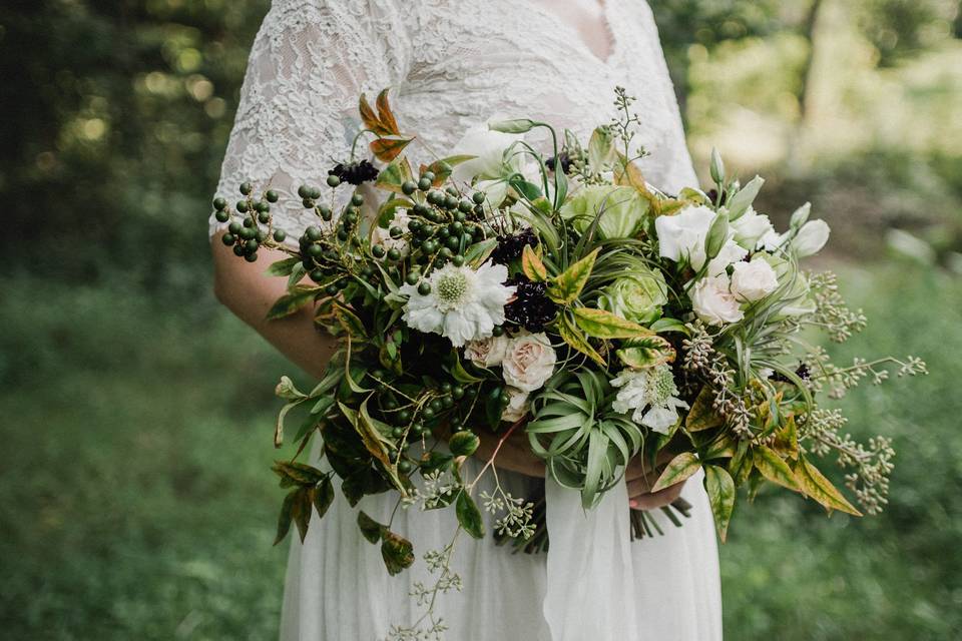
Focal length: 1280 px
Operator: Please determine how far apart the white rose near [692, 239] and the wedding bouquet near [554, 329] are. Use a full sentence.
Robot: The vector from the white rose near [692, 239] to the wedding bouquet near [554, 329] has a length of 4.6 in.
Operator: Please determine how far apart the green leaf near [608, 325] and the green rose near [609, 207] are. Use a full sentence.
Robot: The vector from the green leaf near [608, 325] to the green rose near [609, 207] has a length of 3.7 in.
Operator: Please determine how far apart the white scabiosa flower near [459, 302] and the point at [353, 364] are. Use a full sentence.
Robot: The vector from the white scabiosa flower near [459, 302] to the point at [353, 364] has a length of 4.1 in.
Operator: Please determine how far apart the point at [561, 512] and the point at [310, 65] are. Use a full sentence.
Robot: The vector from the point at [561, 512] to the point at [310, 65] has a length of 15.4 in.
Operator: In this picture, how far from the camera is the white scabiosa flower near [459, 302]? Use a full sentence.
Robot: Measured from the camera, the white scabiosa flower near [459, 302] is 34.0 in away.
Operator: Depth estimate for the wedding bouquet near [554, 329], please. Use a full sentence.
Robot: The camera is separated from the wedding bouquet near [554, 329] by 35.5 in.
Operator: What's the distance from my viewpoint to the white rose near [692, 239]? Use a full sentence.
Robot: The estimated depth of the white rose near [692, 239] from the camera is 35.8 in.
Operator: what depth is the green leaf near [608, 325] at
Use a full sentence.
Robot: Relative to the camera, the green leaf near [608, 325] sits at a depth of 34.3 in.
